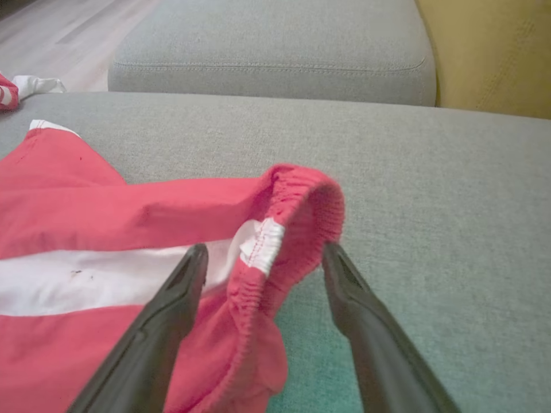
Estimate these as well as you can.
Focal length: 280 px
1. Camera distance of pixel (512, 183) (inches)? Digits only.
8.3
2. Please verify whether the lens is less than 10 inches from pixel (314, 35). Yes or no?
No.
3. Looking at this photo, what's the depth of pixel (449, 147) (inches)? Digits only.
9.5
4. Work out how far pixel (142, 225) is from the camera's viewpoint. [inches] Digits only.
4.8
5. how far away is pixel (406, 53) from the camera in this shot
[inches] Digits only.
17.3
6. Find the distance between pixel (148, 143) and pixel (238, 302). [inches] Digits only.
8.0
